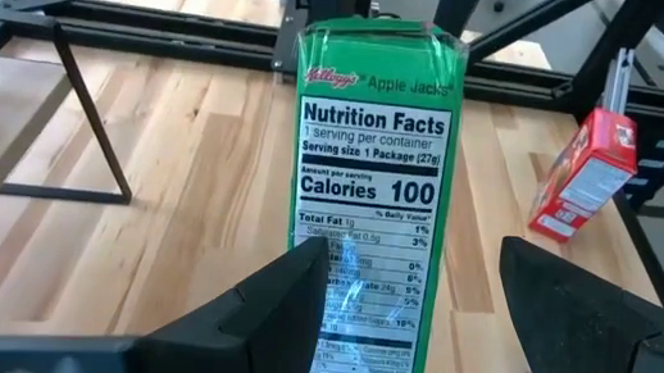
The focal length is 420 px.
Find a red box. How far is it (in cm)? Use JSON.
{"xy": [594, 165], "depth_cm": 36.4}
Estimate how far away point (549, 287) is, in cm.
8.1
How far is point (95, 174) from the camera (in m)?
0.388
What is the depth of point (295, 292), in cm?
7.6
